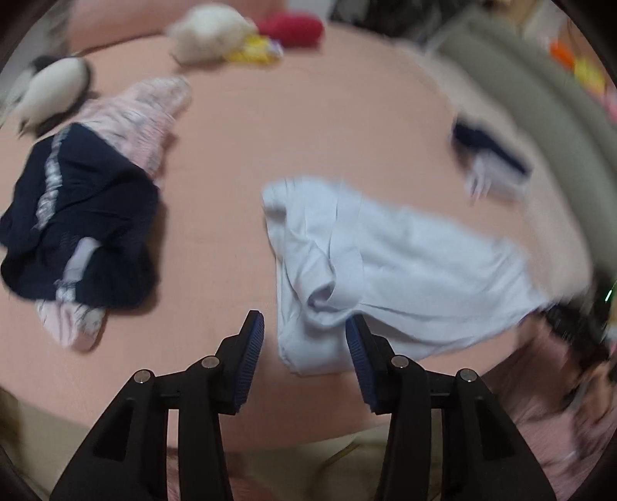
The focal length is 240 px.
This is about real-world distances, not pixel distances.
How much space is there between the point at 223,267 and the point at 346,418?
0.170m

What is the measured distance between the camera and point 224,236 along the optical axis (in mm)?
211

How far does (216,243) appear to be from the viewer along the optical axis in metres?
0.207

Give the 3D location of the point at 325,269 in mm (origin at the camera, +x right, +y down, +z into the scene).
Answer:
(16, 8, 173)

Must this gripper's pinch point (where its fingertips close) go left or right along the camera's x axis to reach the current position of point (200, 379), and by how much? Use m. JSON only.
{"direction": "left", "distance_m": 0.033}

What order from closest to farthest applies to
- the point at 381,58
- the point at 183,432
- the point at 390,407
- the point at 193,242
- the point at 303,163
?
the point at 183,432 < the point at 390,407 < the point at 193,242 < the point at 303,163 < the point at 381,58

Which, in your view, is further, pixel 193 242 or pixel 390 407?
pixel 193 242

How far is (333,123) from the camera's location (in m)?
0.331

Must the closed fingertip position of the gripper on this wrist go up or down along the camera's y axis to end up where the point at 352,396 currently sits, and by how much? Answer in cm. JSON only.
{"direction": "down", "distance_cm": 8.6}

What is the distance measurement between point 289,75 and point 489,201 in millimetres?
487

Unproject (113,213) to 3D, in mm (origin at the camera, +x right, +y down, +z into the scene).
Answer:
(-161, -37, 154)

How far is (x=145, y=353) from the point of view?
5.96 inches

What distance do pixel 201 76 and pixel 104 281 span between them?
15.87 inches

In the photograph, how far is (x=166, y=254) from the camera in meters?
0.189

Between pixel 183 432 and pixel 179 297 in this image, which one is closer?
pixel 183 432

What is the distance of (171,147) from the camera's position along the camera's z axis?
0.781 feet

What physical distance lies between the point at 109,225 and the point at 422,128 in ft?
1.836

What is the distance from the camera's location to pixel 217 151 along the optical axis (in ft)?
0.828

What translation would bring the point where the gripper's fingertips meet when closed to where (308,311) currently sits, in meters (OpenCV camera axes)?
(0.004, 0.004, 0.037)

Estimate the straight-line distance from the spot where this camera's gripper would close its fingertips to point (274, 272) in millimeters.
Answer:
86

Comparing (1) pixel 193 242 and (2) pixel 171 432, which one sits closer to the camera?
(2) pixel 171 432

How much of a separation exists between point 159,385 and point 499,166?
0.557 m

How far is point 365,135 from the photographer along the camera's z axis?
0.340 m

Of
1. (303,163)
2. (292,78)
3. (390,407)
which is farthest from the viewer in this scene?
(292,78)

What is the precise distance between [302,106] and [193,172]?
8.63 inches

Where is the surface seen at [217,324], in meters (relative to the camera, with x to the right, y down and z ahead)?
(-0.069, 0.054, 0.179)

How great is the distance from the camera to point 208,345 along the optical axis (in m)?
0.170
